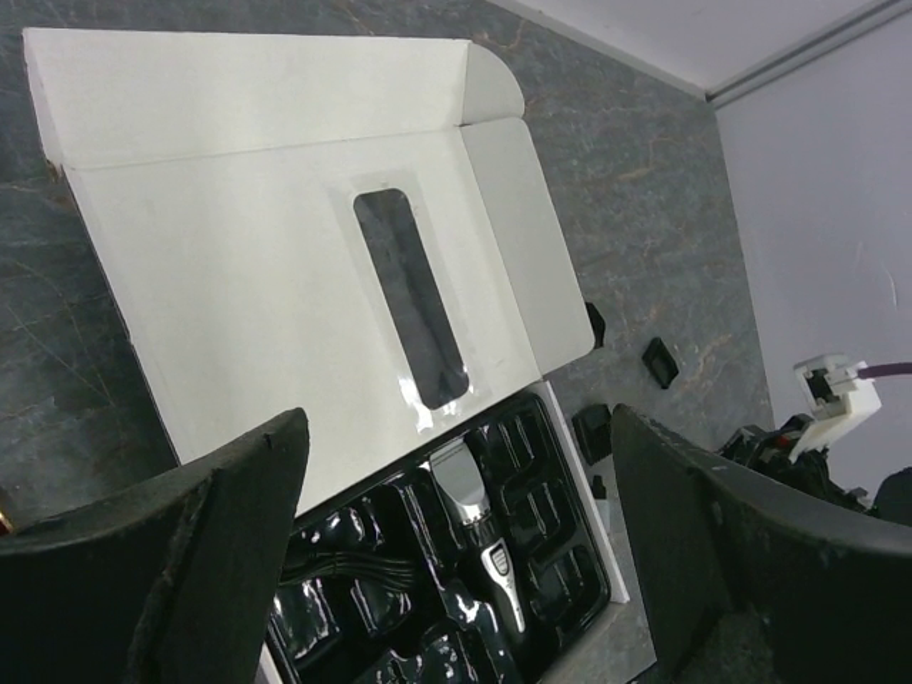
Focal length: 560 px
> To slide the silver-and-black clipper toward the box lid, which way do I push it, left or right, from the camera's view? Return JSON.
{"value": "left"}
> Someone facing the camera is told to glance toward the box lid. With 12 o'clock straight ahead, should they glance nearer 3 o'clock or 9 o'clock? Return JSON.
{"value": "3 o'clock"}
